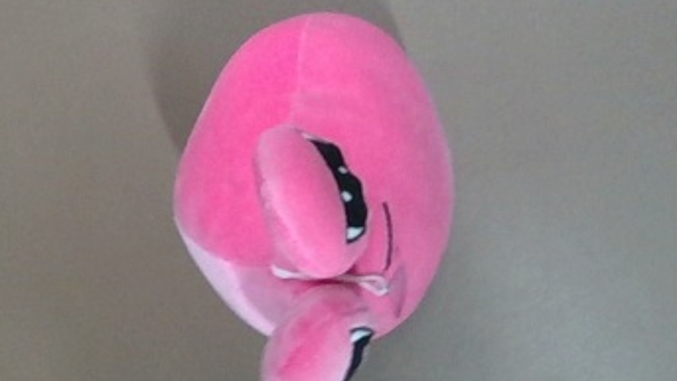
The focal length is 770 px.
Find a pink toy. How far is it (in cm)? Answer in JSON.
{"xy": [312, 184], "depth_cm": 27.9}
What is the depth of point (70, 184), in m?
0.497
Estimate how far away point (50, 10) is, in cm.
46.6
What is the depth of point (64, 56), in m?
0.473
